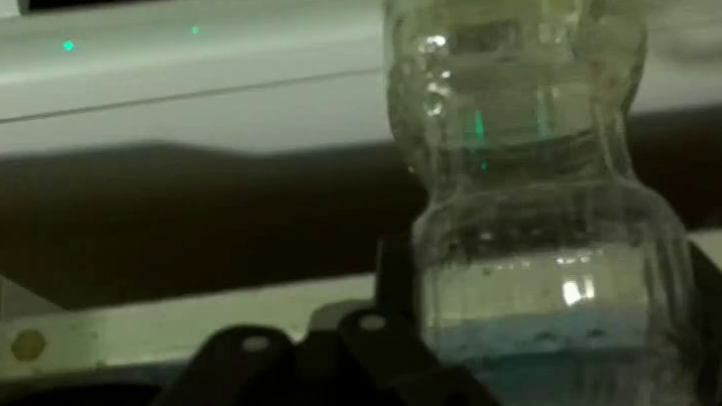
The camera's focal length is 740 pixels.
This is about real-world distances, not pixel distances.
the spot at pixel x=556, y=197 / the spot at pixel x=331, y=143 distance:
21.3 centimeters
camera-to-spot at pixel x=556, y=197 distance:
13.8 centimeters
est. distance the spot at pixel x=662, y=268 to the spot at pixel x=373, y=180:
25.6 centimeters
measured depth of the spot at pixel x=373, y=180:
38.2 centimeters
